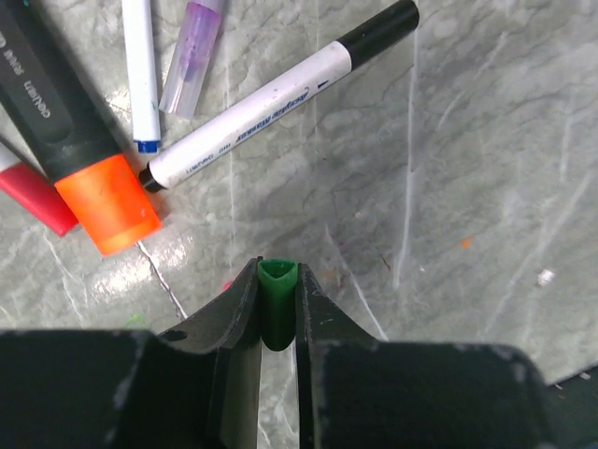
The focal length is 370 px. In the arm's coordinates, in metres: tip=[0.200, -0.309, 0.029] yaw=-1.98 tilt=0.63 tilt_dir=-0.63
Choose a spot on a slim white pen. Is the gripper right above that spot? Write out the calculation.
Slim white pen: at (135, 72)
Spot straight below the gripper: (283, 270)
Gap right in the picture ~ -0.051 m
Gap up in the picture ~ 0.076 m
Picture right, in the arm's axes = (cos(yaw), sin(yaw)) = (cos(-1.98), sin(-1.98)) = (-0.398, -0.917)
Picture up, in the arm's axes = (-sin(yaw), cos(yaw)) = (0.917, -0.398)
Move = gap right * picture right + gap up * picture up = -0.051 * (-0.398, -0.917) + 0.076 * (0.917, -0.398) = (0.090, 0.017) m
Goal = tip + move = (0.200, -0.309) + (0.090, 0.017) = (0.290, -0.292) m
Length of the move = sqrt(0.090**2 + 0.017**2) = 0.092 m
Lined up (within 0.02 m)? 0.092 >= 0.02, so no
